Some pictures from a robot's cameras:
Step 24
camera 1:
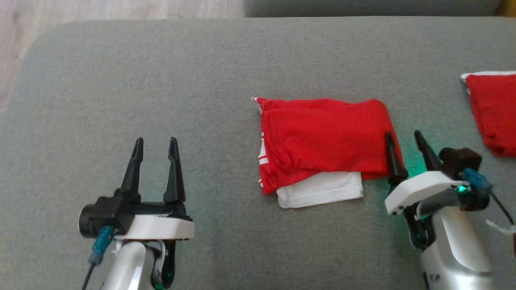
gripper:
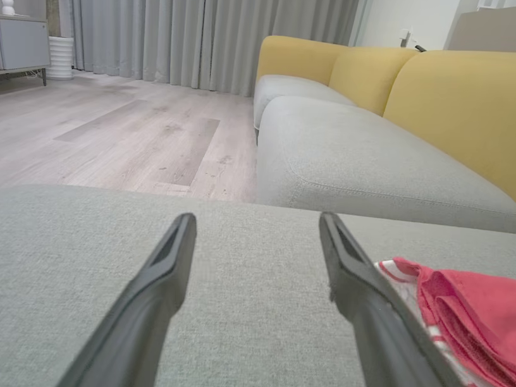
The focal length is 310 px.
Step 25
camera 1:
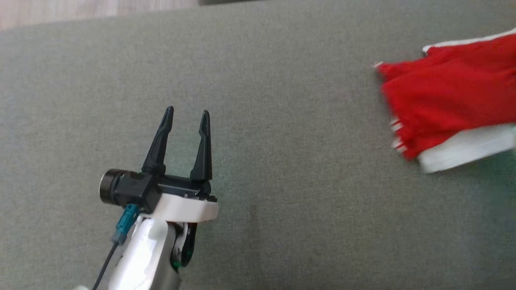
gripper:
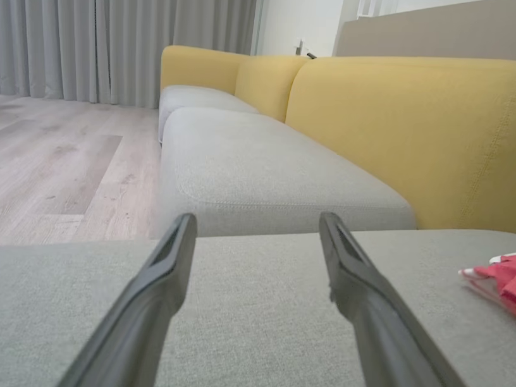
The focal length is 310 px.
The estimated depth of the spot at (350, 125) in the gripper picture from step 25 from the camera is 1.06m.
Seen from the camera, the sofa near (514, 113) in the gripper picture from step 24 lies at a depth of 0.79m.
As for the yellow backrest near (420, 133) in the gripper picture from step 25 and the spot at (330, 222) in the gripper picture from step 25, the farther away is the yellow backrest near (420, 133) in the gripper picture from step 25.
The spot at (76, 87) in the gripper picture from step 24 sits 2.55m from the camera.
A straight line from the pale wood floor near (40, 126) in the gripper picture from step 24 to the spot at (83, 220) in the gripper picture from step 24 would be 1.64m long.
